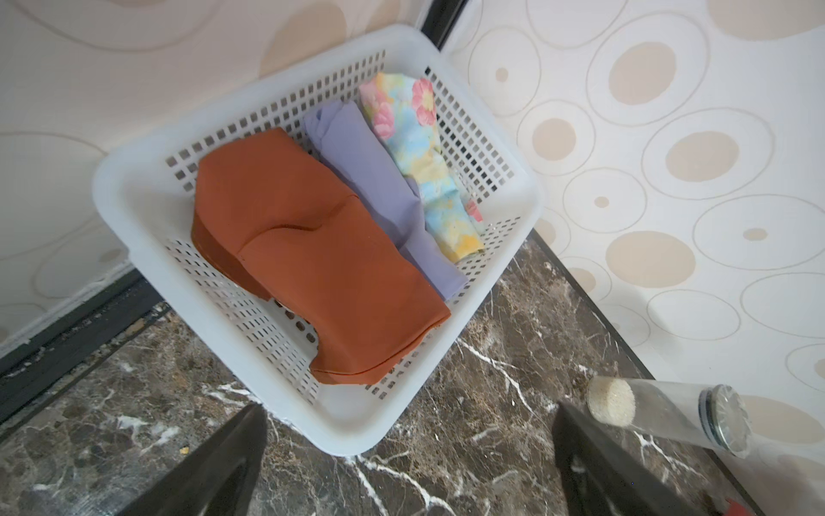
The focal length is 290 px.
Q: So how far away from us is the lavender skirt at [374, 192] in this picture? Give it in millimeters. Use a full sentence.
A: The distance from the camera to the lavender skirt at [374, 192] is 296 millimeters.
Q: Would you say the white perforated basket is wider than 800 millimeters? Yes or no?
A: no
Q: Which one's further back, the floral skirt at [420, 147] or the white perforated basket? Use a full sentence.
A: Depth comparison of the floral skirt at [420, 147] and the white perforated basket: the farther is the floral skirt.
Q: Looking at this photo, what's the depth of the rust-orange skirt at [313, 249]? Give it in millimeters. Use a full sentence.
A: The range from the camera to the rust-orange skirt at [313, 249] is 231 millimeters.
